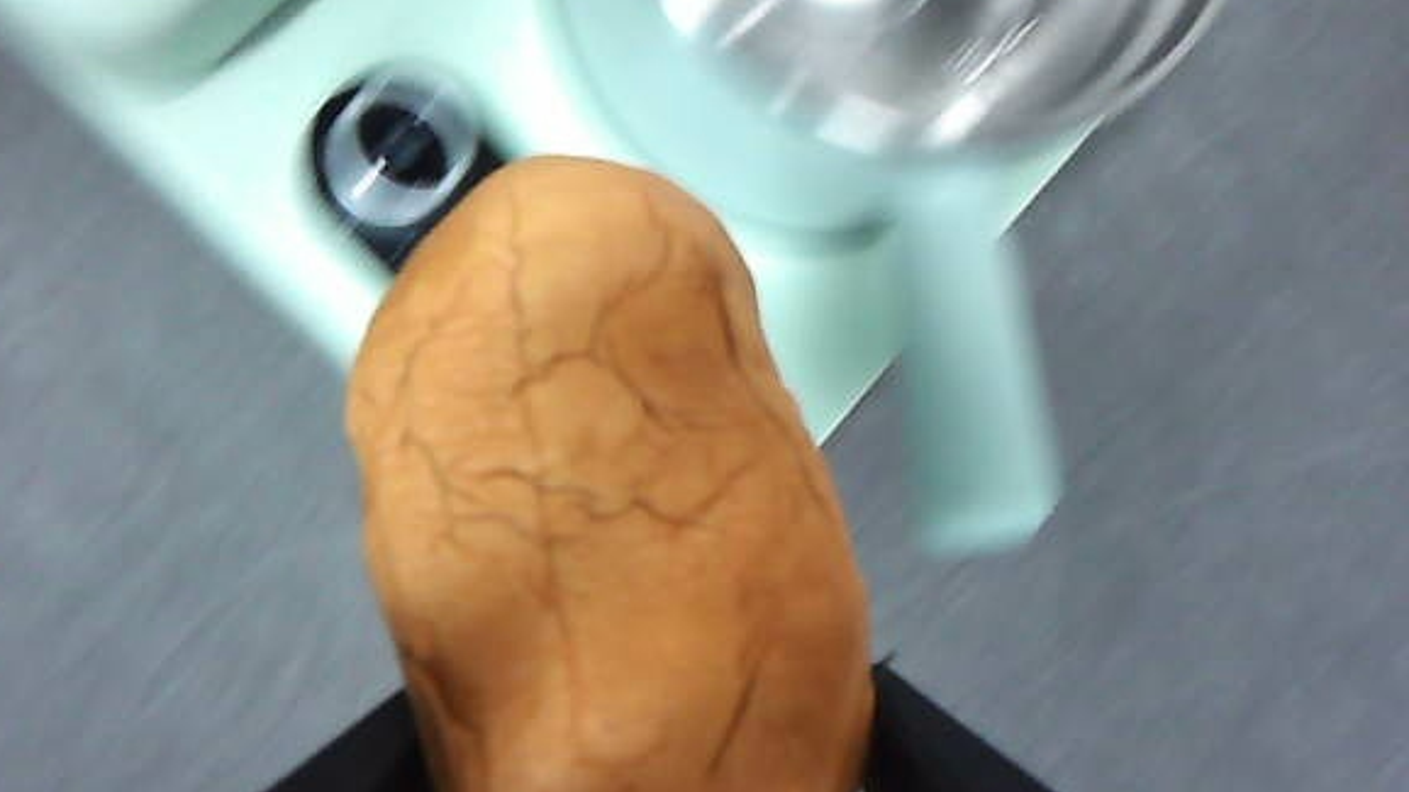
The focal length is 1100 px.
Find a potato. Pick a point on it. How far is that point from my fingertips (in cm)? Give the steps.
Where the fingertips would meet: at (657, 706), depth ≈ 12.3 cm
Potato: at (615, 573), depth ≈ 10.4 cm
Ahead = object depth - fingertip depth = 10.4 - 12.3 = -1.9 cm
Right of the fingertips ≈ -0.4 cm
Down from the fingertips ≈ -1.7 cm
Total distance = √(ahead² + right² + down²) = √((-1.9)² + (-0.4)² + (-1.7)²) = 2.6 cm
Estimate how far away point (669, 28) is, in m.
0.23
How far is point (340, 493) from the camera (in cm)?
34.0
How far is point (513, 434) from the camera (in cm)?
10.9
